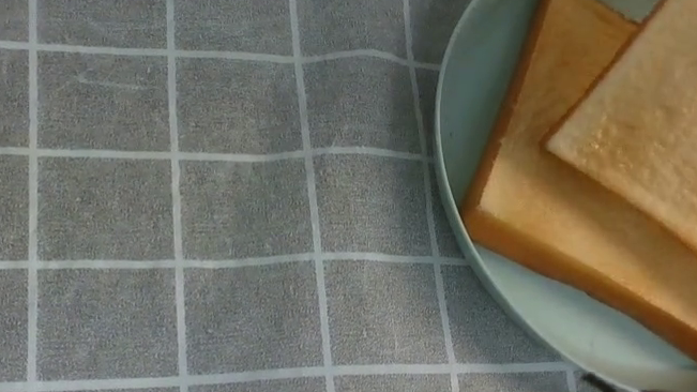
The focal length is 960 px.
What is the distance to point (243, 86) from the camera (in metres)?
0.34

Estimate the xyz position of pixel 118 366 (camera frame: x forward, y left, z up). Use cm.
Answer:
(29.6, 7.2, -5.4)

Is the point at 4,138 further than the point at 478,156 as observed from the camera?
No

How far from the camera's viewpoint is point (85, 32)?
0.33m

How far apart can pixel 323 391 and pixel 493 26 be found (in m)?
0.15

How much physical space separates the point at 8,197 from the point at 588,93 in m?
0.20

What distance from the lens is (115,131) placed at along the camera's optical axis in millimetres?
319

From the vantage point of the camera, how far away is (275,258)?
1.077 feet

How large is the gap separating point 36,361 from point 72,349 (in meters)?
0.01

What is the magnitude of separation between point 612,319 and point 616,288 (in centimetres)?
2.6

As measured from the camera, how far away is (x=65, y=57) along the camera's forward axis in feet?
1.05

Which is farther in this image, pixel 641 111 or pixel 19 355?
pixel 641 111

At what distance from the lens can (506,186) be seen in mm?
342

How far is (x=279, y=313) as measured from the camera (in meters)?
0.33

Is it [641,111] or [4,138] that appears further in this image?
[641,111]

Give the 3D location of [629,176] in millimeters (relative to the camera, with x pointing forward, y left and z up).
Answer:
(344, -95, 7)

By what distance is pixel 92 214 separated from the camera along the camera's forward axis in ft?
1.01

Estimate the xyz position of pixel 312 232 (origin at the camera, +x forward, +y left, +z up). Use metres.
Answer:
(0.334, 0.013, -0.013)

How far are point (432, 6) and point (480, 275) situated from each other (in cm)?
10.6

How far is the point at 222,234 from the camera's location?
32.2 cm

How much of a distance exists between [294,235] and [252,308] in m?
0.03
